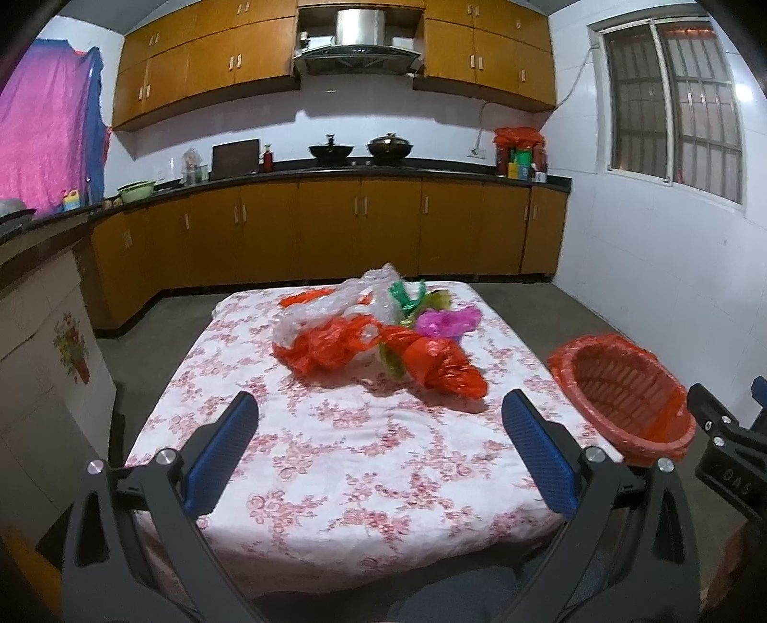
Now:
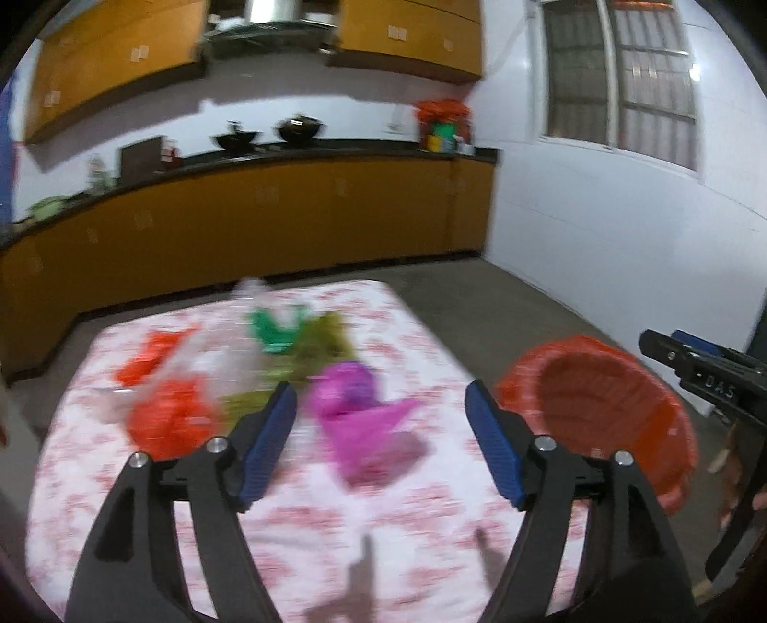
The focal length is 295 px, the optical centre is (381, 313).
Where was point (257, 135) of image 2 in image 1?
[352, 150]
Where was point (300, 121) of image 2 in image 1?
[391, 140]
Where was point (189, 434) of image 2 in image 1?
[355, 346]
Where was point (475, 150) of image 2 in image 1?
[547, 178]
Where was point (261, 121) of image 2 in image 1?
[351, 135]
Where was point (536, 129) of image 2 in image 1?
[602, 160]
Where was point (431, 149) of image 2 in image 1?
[509, 175]
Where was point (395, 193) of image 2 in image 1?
[475, 214]
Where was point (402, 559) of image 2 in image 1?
[481, 435]
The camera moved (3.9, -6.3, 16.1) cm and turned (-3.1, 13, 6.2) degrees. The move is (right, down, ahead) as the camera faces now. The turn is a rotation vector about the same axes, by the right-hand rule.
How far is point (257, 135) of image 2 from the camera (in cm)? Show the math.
Match in image 1: (352, 150)
Lens distortion: too large to triangulate
Depth: about 145.0 cm
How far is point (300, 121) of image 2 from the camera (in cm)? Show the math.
Match in image 1: (391, 140)
Lens distortion: too large to triangulate
Depth: about 138.7 cm
